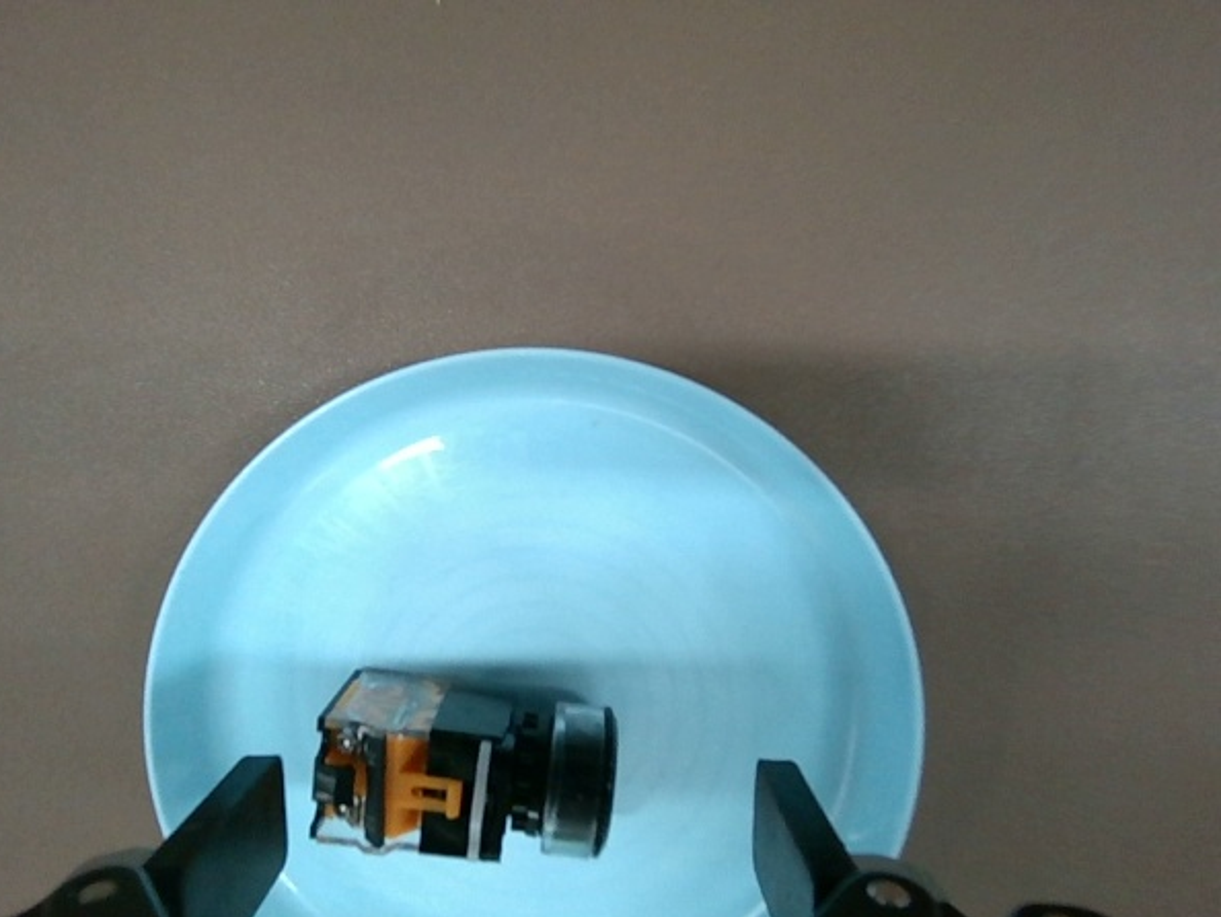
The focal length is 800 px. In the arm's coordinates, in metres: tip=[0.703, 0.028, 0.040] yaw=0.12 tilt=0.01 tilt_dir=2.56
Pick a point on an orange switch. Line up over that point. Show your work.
Orange switch: pixel (463, 765)
Where the gripper would land: (523, 779)
Gap right in the image ≈ -0.013 m
Gap up in the image ≈ 0.005 m
Image right, in the arm's axes = (cos(yaw), sin(yaw)) = (cos(0.12), sin(0.12)) = (0.993, 0.120)
Image up, in the arm's axes = (-sin(yaw), cos(yaw)) = (-0.120, 0.993)
Move = gap right * image right + gap up * image up = -0.013 * (0.993, 0.120) + 0.005 * (-0.120, 0.993) = (-0.014, 0.003) m
Goal = tip + move = (0.703, 0.028) + (-0.014, 0.003) = (0.689, 0.031) m
Length of the move = sqrt((-0.014)^2 + 0.003^2) = 0.014 m
Already lined up (within 0.02 m)? 0.014 < 0.02, so yes
